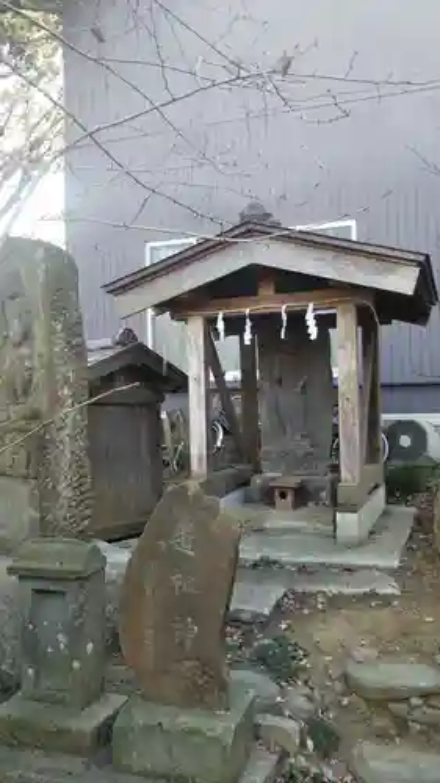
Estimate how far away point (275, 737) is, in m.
3.355
